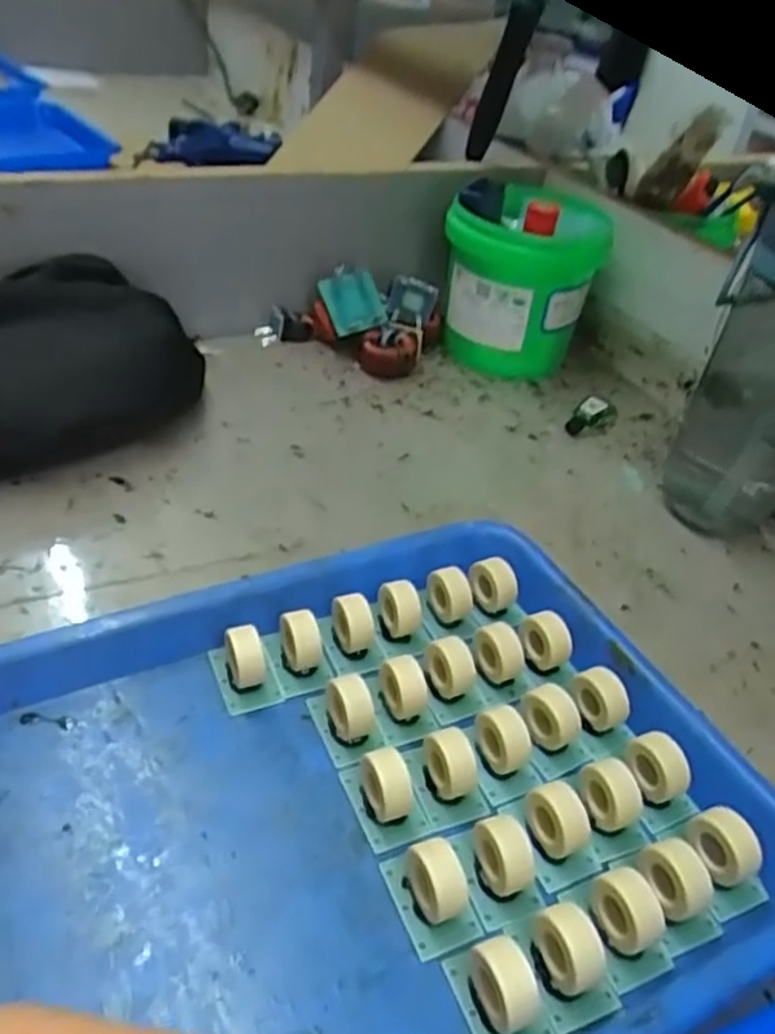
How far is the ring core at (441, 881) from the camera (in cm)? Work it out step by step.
Edge pixels: (421, 841), (452, 919)
Physical span ~ 3.1 cm
Apparent span = sqrt((452 - 421)**2 + (919 - 841)**2) = 84 px
Focal length ~ 800 px
Depth = focal length * physical span / apparent span = 800 * 3.1 / 84 = 29.5 cm
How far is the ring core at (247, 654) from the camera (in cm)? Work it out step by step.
Edge pixels: (240, 625), (251, 689)
Physical span ~ 3.0 cm
Apparent span = sqrt((251 - 240)**2 + (689 - 625)**2) = 65 px
Depth = focal length * physical span / apparent span = 800 * 3.0 / 65 = 36.9 cm
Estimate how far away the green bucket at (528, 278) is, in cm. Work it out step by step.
Edge pixels: (525, 184), (525, 380)
Physical span ~ 16.0 cm
Apparent span = 380 - 184 = 196 px
Depth = focal length * physical span / apparent span = 800 * 16.0 / 196 = 65.3 cm
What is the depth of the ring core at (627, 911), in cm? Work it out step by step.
Edge pixels: (603, 872), (646, 950)
Physical span ~ 3.3 cm
Apparent span = sqrt((646 - 603)**2 + (950 - 872)**2) = 89 px
Depth = focal length * physical span / apparent span = 800 * 3.3 / 89 = 29.7 cm
